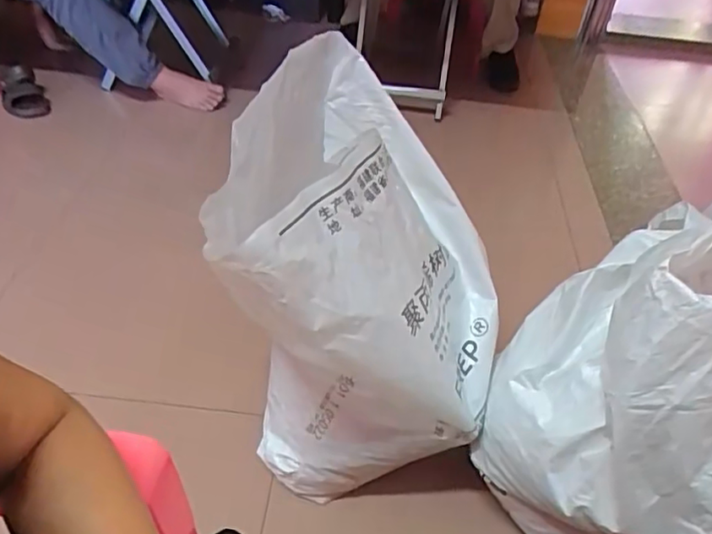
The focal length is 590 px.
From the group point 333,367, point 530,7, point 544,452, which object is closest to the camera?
point 544,452

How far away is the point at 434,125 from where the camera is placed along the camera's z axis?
175.7 centimetres

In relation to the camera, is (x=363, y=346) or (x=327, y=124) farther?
(x=327, y=124)

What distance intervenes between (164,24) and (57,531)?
1602 mm

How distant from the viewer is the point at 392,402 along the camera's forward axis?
773 millimetres

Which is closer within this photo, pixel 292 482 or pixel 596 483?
pixel 596 483

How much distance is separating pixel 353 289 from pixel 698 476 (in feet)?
1.300

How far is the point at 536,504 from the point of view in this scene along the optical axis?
0.727 m

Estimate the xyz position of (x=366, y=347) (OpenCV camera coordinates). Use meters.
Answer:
(0.011, 0.089, 0.650)

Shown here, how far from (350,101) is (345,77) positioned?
1.34 inches

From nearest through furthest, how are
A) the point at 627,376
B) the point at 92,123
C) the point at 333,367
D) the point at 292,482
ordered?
the point at 627,376 < the point at 333,367 < the point at 292,482 < the point at 92,123

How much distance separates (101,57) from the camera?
152.8 cm

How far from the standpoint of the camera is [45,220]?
156.2cm

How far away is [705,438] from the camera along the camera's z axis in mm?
571

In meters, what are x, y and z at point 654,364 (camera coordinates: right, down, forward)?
(0.292, 0.095, 0.569)

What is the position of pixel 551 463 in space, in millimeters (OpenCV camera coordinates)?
(229, 230, 685)

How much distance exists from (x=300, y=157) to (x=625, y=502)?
1.964ft

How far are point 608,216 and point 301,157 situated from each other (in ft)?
3.520

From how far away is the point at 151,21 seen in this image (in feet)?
5.444

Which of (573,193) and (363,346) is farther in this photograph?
(573,193)

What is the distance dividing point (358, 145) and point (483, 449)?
0.446m

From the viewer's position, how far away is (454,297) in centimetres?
81.0

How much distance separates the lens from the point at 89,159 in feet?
5.291
